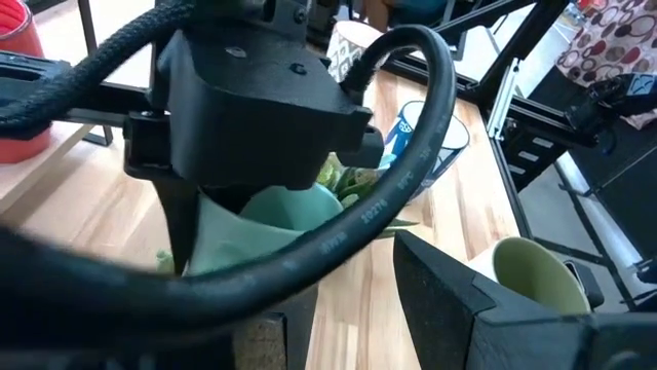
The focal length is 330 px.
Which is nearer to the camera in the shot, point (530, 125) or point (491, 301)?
point (491, 301)

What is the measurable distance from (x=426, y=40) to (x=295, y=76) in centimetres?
4.1

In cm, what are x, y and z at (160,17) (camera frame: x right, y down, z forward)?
(-5.6, -5.6, 10.9)

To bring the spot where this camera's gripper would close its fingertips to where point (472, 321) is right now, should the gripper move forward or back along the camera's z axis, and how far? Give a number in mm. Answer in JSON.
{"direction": "back", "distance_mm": 48}

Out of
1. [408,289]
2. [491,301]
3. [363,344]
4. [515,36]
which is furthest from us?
[515,36]

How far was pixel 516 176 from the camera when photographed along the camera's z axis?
0.781 m

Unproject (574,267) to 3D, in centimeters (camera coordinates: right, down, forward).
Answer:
(27.2, 8.9, 36.7)

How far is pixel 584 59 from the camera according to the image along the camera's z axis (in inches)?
90.97

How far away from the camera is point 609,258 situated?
1893mm

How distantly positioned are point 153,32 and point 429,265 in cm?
11.1

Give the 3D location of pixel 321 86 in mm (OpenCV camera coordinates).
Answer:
(-3, -32, 107)

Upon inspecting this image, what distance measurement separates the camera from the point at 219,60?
0.310 ft

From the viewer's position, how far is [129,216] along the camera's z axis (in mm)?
305

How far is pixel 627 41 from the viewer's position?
2.073 metres

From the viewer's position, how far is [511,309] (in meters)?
0.060

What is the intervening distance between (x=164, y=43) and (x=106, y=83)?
0.037 metres

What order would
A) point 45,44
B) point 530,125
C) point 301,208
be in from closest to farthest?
point 301,208 → point 45,44 → point 530,125

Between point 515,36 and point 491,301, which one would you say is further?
point 515,36

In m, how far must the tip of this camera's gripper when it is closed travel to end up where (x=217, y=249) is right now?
0.087

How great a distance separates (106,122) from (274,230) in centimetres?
8.5

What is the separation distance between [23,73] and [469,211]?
1.518 feet

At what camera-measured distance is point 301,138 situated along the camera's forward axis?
100 mm

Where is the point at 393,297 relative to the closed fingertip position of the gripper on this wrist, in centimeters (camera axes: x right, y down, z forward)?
(5.3, 9.1, 22.5)

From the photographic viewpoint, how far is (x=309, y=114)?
96 mm

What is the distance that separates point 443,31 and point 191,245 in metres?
0.592

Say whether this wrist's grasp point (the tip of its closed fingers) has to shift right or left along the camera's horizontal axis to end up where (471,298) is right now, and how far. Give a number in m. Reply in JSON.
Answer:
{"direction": "right", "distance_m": 0.017}

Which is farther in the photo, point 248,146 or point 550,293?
point 550,293
